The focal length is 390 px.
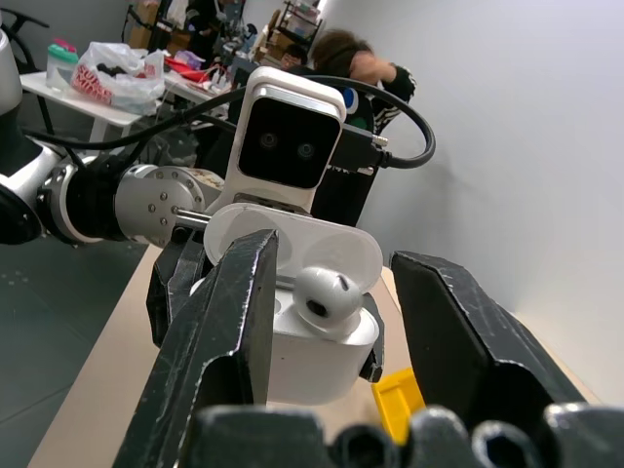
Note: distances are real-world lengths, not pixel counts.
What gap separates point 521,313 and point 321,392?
2.734 ft

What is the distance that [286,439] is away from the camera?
5.1cm

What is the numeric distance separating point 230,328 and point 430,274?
4.2cm

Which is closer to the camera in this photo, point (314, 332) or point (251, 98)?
point (314, 332)

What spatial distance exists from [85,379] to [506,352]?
303 millimetres

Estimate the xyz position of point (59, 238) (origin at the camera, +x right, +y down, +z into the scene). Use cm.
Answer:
(-19.1, 0.5, 29.5)

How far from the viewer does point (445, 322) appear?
71 mm

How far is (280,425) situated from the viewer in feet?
0.172

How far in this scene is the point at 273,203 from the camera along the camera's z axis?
18.7 cm

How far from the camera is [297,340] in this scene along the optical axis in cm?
10.7

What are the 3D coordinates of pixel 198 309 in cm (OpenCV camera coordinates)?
(-1.8, 1.3, 6.5)

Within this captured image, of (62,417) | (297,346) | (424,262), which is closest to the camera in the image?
(424,262)

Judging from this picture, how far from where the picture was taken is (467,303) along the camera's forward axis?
2.69 inches

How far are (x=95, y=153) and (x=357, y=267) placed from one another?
248mm

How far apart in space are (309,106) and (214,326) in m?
0.120

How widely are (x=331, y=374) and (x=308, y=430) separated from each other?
71 mm

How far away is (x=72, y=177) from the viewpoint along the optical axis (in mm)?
278

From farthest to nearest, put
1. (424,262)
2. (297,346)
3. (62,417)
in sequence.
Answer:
(62,417)
(297,346)
(424,262)

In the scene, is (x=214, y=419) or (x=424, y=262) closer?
(x=214, y=419)

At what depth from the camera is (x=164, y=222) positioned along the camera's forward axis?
0.264m

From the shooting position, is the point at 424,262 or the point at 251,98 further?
the point at 251,98

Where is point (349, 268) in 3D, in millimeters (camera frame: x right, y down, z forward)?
(15, 13, 139)

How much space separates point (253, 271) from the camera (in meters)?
0.072
